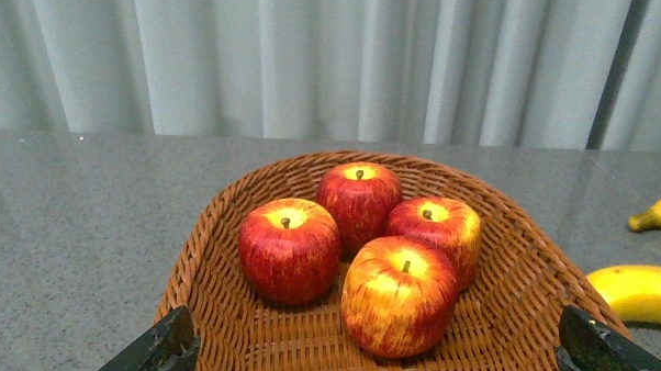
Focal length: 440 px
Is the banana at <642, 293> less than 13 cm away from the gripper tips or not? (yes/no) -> No
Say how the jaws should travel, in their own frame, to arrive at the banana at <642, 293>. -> 21.9 cm to the right, 13.4 cm down, 16.8 cm forward
